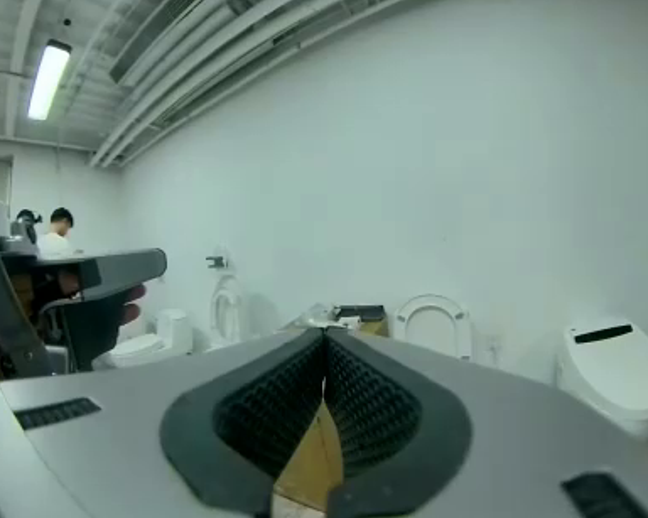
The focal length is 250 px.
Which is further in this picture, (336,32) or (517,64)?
(336,32)

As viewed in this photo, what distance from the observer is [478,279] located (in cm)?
128.6

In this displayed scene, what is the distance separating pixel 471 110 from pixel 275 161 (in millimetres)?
1378

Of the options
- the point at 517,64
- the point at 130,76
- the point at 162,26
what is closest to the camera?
the point at 517,64

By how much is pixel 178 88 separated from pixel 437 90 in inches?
82.78

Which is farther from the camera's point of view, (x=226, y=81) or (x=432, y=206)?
(x=226, y=81)

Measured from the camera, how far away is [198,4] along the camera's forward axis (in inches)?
38.43

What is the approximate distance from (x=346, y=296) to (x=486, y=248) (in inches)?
34.37

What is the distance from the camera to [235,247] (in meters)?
2.049

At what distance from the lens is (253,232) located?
194.3cm

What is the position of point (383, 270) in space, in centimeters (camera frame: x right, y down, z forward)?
(35.6, 7.7, 152.1)

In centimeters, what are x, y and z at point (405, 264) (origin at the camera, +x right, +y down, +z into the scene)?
(47.2, 3.9, 145.7)

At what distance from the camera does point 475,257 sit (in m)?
1.280

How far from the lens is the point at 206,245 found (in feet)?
7.275

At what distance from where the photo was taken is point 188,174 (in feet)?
7.490

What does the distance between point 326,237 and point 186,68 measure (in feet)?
5.535

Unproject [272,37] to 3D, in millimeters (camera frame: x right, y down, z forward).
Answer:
(-404, -1618, 1415)

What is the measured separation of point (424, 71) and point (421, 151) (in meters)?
0.533

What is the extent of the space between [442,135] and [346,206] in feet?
2.389

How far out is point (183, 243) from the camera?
239.1 cm

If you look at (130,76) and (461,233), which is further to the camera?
(130,76)

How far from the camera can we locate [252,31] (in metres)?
1.296

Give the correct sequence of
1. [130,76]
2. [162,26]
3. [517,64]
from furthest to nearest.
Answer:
[130,76] → [162,26] → [517,64]
